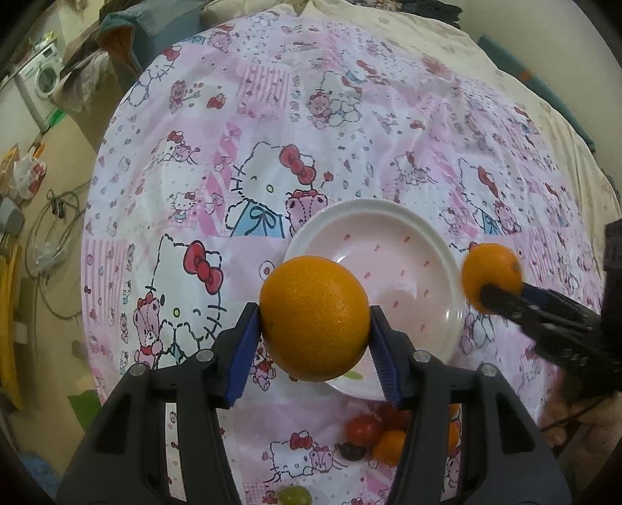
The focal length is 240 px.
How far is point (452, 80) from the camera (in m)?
0.369
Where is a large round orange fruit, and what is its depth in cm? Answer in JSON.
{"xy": [314, 317], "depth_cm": 9.3}
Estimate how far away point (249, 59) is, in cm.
31.1
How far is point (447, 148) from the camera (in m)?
0.334
